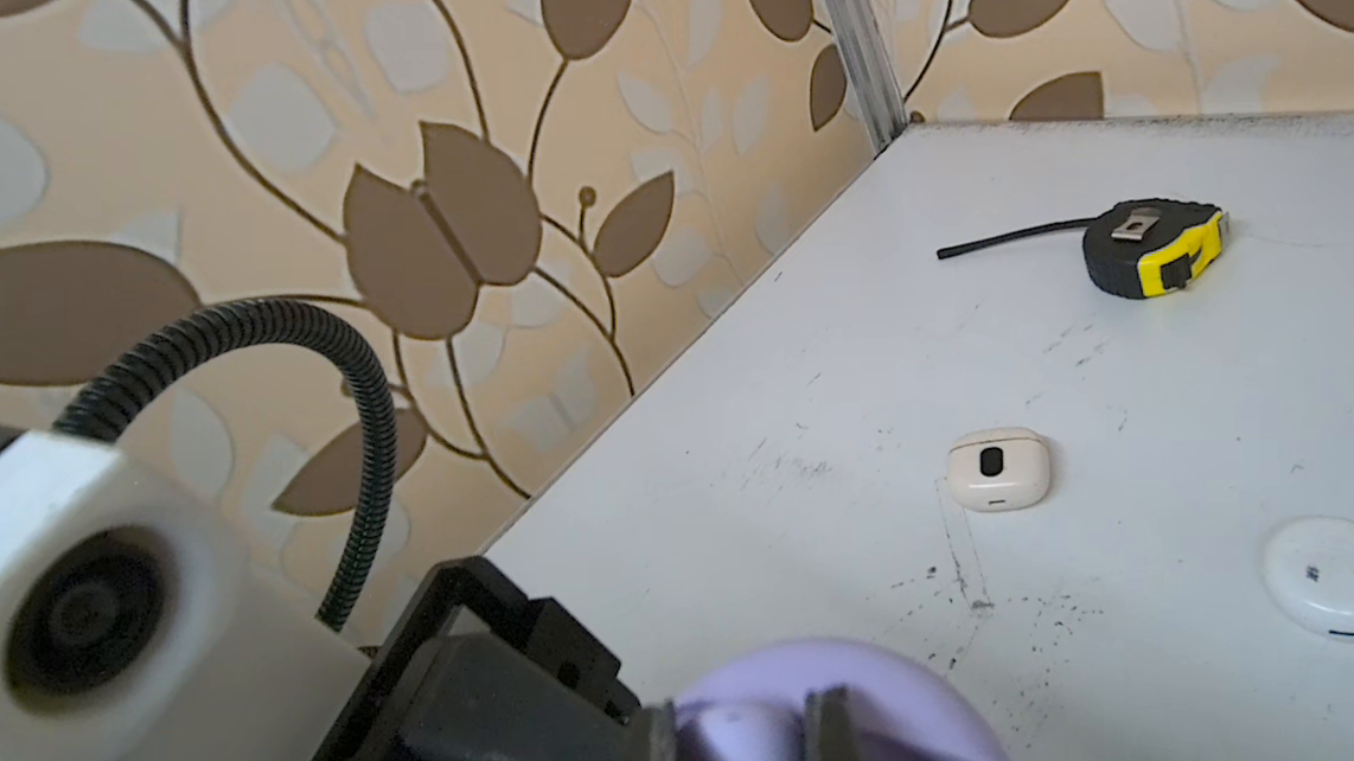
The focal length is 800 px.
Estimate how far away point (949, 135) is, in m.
0.798
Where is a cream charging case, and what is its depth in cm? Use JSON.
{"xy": [1001, 468], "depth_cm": 42.7}
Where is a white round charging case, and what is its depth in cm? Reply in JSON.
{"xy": [1339, 581], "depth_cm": 32.2}
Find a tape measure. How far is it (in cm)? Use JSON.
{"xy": [1155, 249], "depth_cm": 49.0}
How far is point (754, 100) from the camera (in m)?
0.792
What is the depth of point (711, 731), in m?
0.095
